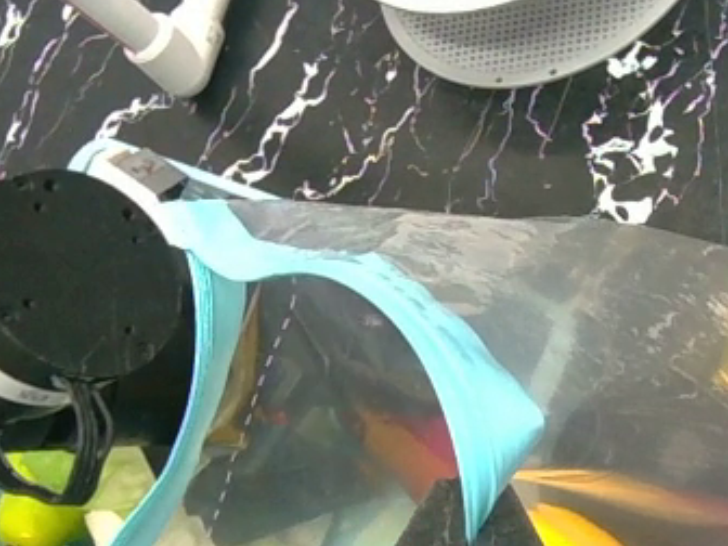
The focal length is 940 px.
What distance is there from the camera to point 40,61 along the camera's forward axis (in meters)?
0.712

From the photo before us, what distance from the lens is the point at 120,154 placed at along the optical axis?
1.546ft

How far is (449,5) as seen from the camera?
452mm

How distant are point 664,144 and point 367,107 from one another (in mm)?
175

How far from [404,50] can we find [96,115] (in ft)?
0.749

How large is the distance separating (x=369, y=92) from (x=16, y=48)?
0.315 m

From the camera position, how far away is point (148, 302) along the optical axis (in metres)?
0.256

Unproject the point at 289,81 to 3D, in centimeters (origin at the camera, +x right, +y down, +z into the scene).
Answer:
(-4.2, -11.2, 58.3)

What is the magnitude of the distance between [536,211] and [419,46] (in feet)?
0.418

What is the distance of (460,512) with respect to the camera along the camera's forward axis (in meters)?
0.123

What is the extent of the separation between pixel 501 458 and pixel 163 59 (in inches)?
19.56

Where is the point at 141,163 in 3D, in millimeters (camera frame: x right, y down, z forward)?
(-100, -49, 455)

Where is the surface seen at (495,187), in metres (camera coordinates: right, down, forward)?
(0.068, -0.043, 0.483)

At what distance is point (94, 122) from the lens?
657mm

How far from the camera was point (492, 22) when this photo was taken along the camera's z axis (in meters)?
0.464

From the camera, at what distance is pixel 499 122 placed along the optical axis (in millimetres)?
497

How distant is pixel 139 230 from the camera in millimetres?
261
